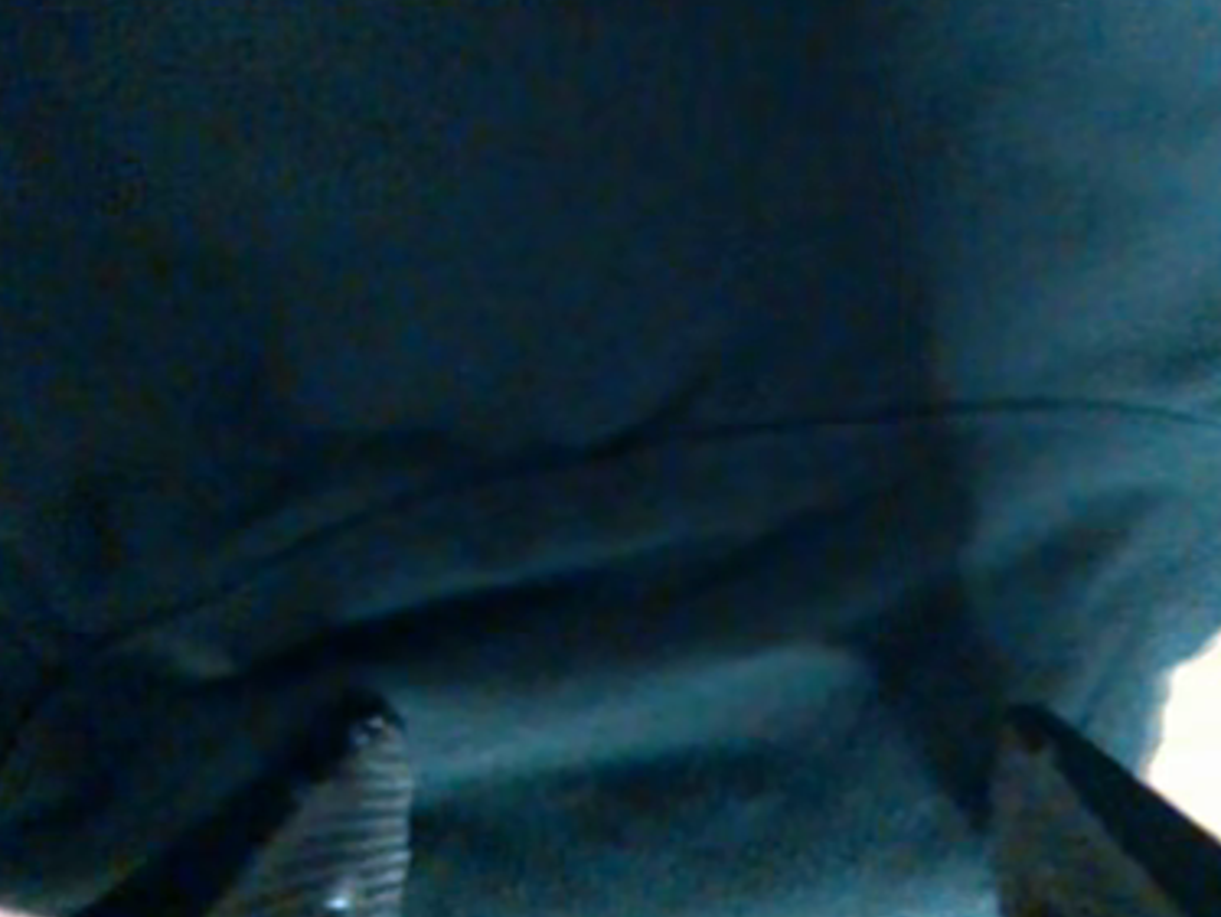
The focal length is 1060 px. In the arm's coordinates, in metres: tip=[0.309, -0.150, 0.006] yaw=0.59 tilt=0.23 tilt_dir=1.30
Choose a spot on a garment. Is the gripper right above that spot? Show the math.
Garment: pixel (644, 275)
Where the gripper would land: (648, 693)
Error right in the image ≈ 0.000 m
Error up in the image ≈ 0.042 m
Image right, in the arm's axes = (cos(yaw), sin(yaw)) = (cos(0.59), sin(0.59)) = (0.831, 0.556)
Image up, in the arm's axes = (-sin(yaw), cos(yaw)) = (-0.556, 0.831)
Move = error right × image right + error up × image up = 0.000 × (0.831, 0.556) + 0.042 × (-0.556, 0.831) = (-0.023, 0.035) m
Target = tip + move = (0.309, -0.150) + (-0.023, 0.035) = (0.286, -0.115) m
Distance to move = √((-0.023)² + 0.035²) = 0.042 m
Lined up (within 0.02 m)? 0.042 ≥ 0.02, so no
